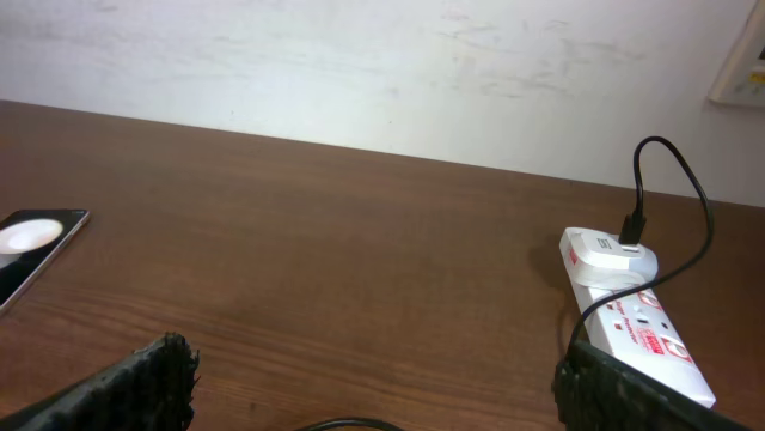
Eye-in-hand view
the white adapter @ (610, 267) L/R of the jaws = Right.
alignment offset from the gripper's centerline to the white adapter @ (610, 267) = Right 19.8 centimeters / down 10.9 centimeters.
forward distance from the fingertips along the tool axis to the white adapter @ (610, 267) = 21.4 centimeters.
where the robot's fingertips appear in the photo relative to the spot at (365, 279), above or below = Below.
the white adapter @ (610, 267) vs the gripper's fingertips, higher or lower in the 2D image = Higher.
